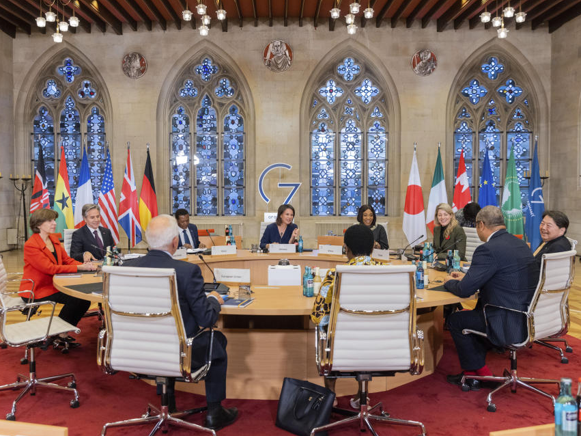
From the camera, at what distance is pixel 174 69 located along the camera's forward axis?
979 cm

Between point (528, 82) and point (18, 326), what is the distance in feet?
32.9

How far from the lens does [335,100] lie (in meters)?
10.1

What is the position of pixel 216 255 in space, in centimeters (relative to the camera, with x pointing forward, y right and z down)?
(506, -78, 39)

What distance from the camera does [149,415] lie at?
277 cm

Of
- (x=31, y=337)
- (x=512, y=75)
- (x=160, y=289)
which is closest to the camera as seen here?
(x=160, y=289)

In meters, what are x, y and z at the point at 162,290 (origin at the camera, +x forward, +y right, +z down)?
(2.32, -0.62, 0.35)

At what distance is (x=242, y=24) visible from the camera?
9.30 meters

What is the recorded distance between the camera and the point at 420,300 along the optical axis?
3.07m

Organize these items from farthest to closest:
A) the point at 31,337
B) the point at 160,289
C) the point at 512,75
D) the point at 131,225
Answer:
the point at 512,75, the point at 131,225, the point at 31,337, the point at 160,289

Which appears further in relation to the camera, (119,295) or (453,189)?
(453,189)

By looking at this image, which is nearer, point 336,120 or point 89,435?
point 89,435

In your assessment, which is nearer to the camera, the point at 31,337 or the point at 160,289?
the point at 160,289

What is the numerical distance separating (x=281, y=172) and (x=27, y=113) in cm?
560

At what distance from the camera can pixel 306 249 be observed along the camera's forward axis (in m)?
5.67

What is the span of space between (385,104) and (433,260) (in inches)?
239

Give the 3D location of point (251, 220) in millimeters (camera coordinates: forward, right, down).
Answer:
(9917, -808, 49)

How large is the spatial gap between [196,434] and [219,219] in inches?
294

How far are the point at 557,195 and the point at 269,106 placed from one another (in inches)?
238

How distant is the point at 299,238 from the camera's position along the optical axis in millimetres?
5425

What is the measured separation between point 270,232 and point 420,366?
11.5 feet

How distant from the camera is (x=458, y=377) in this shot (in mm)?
3444

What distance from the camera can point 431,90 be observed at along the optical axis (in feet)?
31.6
